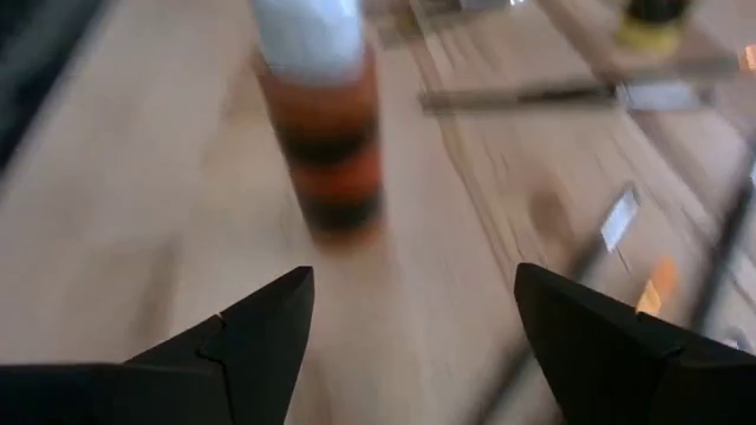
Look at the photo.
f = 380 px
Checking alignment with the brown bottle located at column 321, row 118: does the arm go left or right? left
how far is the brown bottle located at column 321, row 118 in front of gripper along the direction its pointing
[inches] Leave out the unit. 0.3
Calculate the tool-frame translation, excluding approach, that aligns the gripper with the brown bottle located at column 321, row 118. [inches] left by 1.1, up by 1.7
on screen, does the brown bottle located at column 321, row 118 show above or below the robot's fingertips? above
